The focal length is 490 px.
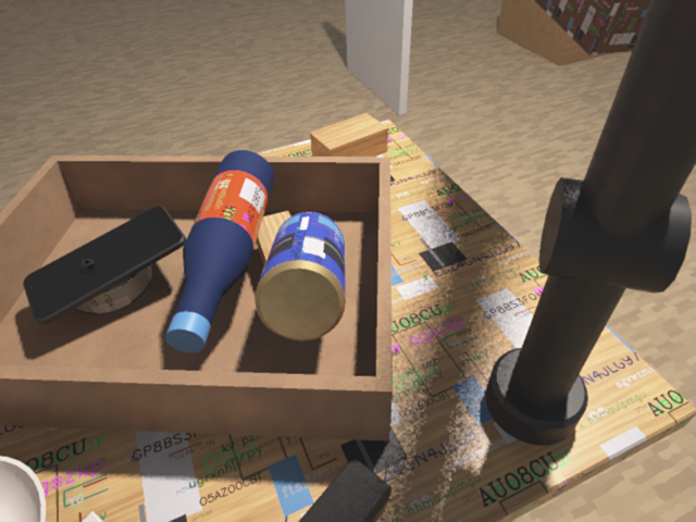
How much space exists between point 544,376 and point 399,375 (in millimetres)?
130

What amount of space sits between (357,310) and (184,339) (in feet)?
0.576

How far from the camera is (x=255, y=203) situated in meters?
0.476

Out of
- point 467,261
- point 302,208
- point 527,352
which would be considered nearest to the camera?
point 527,352

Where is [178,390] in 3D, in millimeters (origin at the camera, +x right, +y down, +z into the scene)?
(-123, 95, 354)

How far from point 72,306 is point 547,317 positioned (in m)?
0.404

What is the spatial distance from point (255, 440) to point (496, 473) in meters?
0.191

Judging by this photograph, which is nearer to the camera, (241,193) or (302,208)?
(241,193)

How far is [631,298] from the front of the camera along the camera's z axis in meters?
1.352

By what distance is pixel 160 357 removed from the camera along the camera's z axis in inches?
17.79

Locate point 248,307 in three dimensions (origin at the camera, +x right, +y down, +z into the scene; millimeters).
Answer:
(-101, 47, 493)

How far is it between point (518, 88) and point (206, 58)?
65.20 inches

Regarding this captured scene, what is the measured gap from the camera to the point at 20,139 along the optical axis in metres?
2.089

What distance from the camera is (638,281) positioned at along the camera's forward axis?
0.259 meters

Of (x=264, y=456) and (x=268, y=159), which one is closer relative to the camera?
(x=264, y=456)

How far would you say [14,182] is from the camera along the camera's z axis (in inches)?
73.13

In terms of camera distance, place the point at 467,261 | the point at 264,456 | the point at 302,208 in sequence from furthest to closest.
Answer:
the point at 302,208 → the point at 467,261 → the point at 264,456

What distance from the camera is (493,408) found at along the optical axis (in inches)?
15.45

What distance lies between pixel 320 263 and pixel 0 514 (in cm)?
29.8

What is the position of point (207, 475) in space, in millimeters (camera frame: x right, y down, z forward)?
(-109, 166, 375)

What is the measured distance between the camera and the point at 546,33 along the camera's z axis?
2.468 meters

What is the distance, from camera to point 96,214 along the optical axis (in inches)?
23.99
